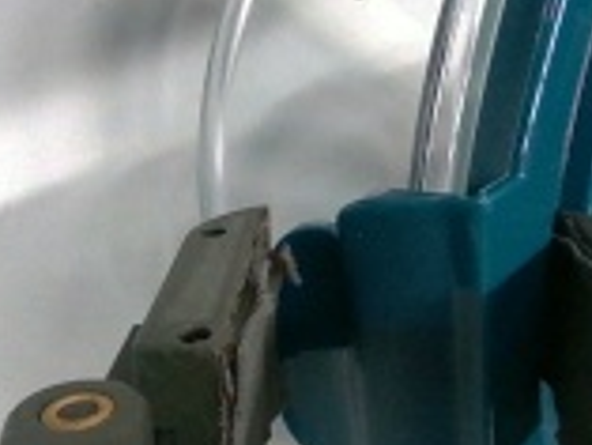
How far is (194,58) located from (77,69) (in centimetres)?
3.1

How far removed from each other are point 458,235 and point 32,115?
0.339 ft

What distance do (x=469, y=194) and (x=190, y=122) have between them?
103mm

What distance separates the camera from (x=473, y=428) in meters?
0.094

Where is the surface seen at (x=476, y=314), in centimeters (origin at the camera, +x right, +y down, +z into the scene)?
(2.0, 1.0, 9.0)

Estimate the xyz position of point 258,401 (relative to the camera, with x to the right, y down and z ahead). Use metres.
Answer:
(-0.004, 0.019, 0.087)

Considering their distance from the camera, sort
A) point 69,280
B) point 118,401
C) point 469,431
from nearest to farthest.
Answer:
point 118,401
point 469,431
point 69,280

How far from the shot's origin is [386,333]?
0.312 ft

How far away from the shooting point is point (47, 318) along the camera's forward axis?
0.150 m

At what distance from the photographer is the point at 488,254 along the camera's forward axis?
8.9 cm

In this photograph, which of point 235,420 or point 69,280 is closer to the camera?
point 235,420

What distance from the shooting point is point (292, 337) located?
4.08 inches

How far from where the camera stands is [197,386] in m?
0.074

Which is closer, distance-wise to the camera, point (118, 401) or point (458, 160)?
point (118, 401)

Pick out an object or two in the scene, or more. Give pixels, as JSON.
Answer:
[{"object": "clear bowl", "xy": [352, 28]}]

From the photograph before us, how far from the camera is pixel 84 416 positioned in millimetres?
70

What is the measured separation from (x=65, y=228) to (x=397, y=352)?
0.280 ft

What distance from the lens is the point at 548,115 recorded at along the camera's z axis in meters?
0.094
